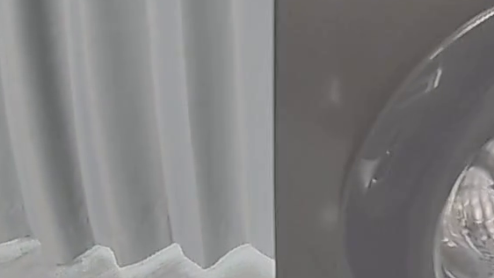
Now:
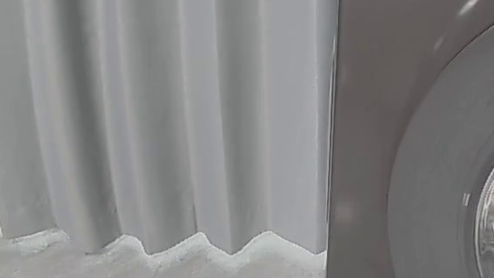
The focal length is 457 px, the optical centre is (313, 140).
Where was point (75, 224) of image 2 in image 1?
[47, 233]
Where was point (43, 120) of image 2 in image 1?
[11, 128]
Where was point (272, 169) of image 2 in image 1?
[247, 181]
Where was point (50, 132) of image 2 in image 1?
[18, 140]
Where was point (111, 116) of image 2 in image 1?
[79, 124]
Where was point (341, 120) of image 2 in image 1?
[281, 143]
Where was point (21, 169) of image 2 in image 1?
out of view
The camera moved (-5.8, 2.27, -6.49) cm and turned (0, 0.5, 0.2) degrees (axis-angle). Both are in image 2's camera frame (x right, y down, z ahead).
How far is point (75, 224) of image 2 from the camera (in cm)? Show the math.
Same point in image 1: (47, 233)
Lens distortion: too large to triangulate
Estimated depth ≈ 106.9 cm
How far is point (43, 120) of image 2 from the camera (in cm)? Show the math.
Same point in image 1: (11, 128)
Lens distortion: too large to triangulate
Estimated depth ≈ 100.2 cm
